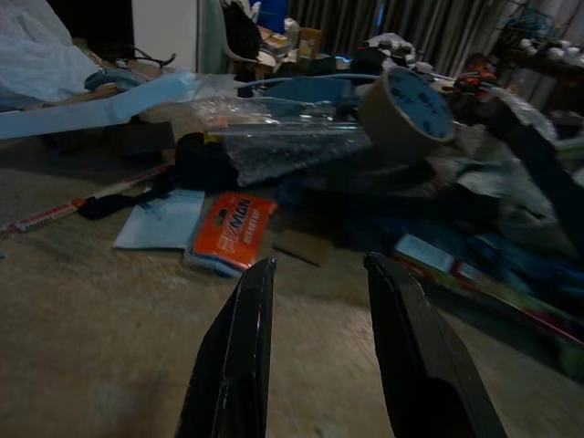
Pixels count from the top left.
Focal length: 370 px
**Question:** At which pixel can you see an orange packet, and how far away, in millimeters?
**Answer:** <233, 231>, 265 mm

**Question:** Range to the pale blue card (millimeters)?
**Answer:** about 272 mm

**Question:** How far from the camera would you say the spot at pixel <201, 201> is (millimeters)?
**Answer:** about 298 mm

